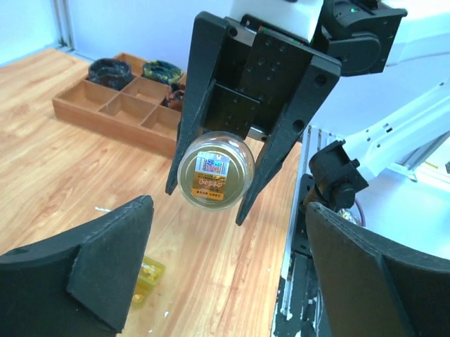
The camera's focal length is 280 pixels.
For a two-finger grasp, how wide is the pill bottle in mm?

40mm.

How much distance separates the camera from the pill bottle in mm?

151mm.

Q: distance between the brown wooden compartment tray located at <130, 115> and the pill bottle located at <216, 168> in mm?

501mm.

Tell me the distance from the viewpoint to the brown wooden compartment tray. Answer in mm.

591mm.

